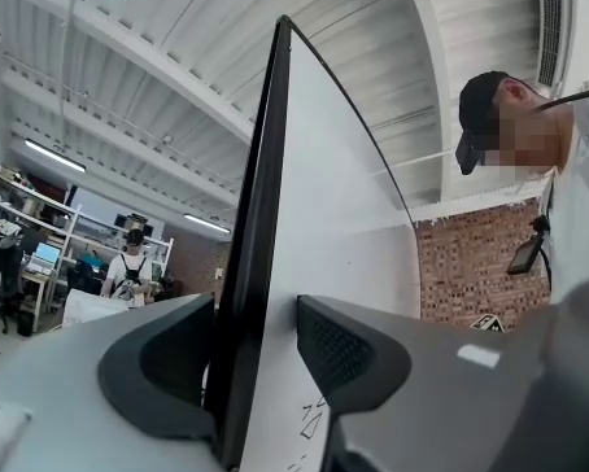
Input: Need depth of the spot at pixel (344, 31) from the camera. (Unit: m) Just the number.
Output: 0.893
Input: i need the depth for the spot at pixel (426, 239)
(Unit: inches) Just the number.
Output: 105.6
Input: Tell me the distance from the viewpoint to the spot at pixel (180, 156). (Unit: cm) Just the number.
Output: 230.0
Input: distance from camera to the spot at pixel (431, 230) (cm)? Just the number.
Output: 266.6
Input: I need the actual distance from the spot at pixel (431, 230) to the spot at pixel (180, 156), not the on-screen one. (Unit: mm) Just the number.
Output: 3778
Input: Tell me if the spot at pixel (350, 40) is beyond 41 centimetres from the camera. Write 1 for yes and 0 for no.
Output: 1
